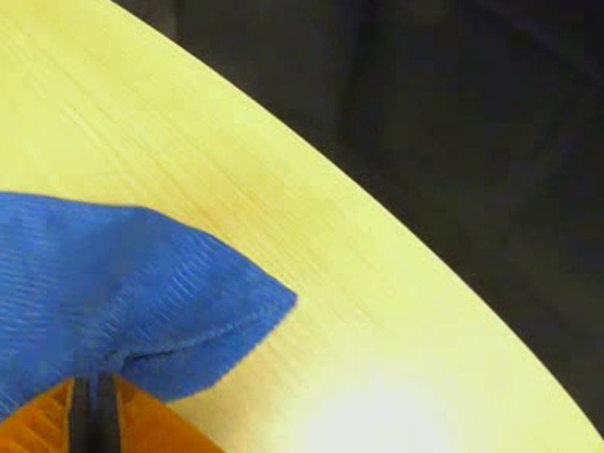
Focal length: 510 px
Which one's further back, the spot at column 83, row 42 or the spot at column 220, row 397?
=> the spot at column 83, row 42
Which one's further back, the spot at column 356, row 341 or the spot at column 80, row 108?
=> the spot at column 80, row 108
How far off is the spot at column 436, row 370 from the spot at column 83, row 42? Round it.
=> 28 cm
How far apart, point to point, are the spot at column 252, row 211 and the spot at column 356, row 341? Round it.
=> 8 cm
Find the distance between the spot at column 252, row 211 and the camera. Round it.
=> 22 cm
